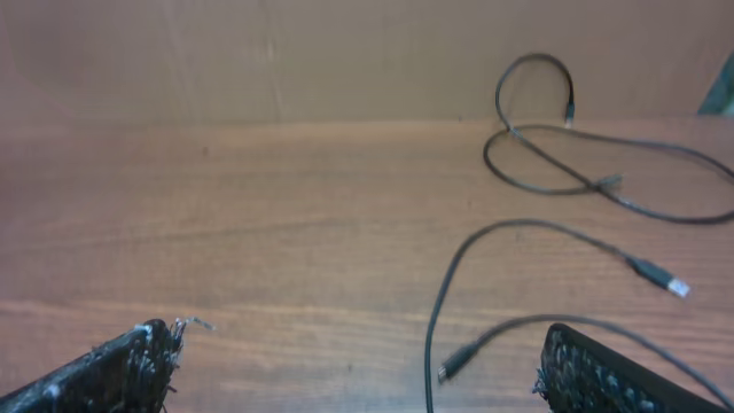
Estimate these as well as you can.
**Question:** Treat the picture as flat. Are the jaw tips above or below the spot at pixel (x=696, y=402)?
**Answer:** Above

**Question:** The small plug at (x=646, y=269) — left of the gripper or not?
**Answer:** No

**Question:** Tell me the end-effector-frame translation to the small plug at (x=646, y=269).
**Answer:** Right by 24.9 cm, down by 11.6 cm and forward by 20.3 cm

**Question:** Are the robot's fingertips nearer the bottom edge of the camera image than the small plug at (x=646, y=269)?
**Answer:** Yes

